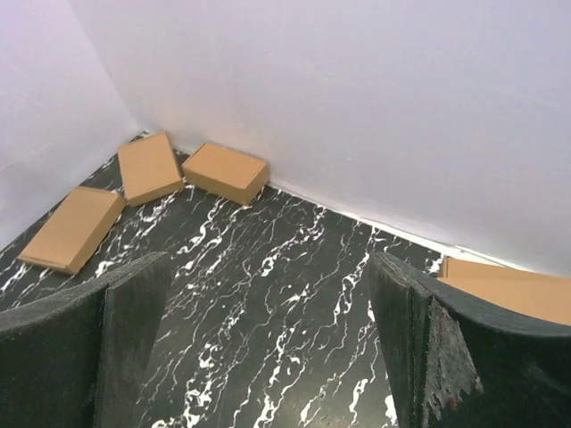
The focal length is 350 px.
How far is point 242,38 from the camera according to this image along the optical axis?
596 mm

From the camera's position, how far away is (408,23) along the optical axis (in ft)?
1.453

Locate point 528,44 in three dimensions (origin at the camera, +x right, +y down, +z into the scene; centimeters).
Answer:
(27.3, -19.5, 39.1)

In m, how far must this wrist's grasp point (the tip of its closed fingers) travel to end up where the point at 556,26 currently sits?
0.426

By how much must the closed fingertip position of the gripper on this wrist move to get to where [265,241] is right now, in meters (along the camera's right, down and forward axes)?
(-0.034, 0.032, 0.571)

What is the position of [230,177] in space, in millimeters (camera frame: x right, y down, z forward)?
(-122, -87, 774)

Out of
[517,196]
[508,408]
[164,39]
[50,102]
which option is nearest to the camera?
[508,408]

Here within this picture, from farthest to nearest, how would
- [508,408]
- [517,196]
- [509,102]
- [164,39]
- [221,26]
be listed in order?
[164,39], [221,26], [517,196], [509,102], [508,408]

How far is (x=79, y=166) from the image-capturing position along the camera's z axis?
2.983ft

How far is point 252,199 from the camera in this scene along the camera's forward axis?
790 mm

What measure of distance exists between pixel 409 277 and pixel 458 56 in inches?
17.23

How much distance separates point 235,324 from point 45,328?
1.889 ft

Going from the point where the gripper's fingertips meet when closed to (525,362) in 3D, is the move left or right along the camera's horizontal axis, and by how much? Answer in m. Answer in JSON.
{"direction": "right", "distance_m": 0.045}

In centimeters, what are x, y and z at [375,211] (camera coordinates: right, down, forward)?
(18.2, -1.1, 71.7)

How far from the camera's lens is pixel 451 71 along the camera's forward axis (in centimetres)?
45.5

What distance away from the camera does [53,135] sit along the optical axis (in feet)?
2.712

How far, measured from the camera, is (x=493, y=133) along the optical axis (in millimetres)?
482

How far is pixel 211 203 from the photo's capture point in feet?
2.627

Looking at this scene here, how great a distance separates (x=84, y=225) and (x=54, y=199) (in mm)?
194

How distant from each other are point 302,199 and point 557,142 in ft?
1.509

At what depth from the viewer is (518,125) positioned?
1.498ft

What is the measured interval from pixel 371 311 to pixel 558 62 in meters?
0.430

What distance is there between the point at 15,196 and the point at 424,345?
977 millimetres

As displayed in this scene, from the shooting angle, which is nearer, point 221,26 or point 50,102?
point 221,26

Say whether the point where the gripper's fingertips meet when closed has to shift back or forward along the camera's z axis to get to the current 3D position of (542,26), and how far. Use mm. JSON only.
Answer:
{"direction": "forward", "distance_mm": 224}

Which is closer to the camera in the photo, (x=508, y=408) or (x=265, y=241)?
(x=508, y=408)
